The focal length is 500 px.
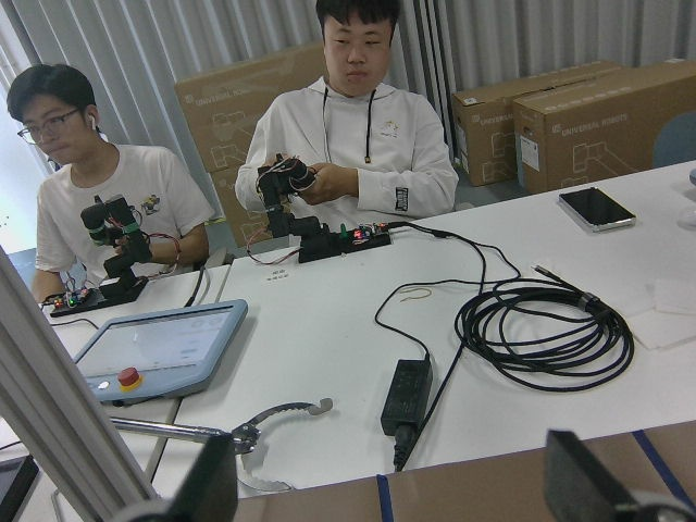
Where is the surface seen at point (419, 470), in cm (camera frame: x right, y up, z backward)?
(6.1, -19.8, -46.9)

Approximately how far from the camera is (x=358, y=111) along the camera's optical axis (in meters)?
1.30

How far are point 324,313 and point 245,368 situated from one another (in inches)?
6.39

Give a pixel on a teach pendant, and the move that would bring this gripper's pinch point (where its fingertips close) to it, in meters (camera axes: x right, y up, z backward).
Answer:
(163, 348), offset (-0.324, -0.089, -0.667)

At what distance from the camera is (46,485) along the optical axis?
25.78 inches

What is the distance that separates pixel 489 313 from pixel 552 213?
1.109ft

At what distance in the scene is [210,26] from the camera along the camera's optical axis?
110.06 inches

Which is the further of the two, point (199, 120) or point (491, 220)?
point (199, 120)

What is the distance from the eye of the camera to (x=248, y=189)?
1358 millimetres

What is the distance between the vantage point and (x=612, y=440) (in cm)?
45.0

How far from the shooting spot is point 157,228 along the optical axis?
1.32 m

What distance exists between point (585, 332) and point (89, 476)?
60.0cm

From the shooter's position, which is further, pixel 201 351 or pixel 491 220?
pixel 491 220

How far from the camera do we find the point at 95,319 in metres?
1.02

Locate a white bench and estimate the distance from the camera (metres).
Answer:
(325, 360), 0.754 metres

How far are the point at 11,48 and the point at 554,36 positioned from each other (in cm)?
305.8

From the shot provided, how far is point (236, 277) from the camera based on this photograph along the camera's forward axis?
105.0cm

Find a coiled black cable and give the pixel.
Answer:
[544,332]

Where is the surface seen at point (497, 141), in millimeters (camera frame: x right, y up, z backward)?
(772, 624, -2705)

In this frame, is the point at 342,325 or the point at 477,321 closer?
the point at 477,321
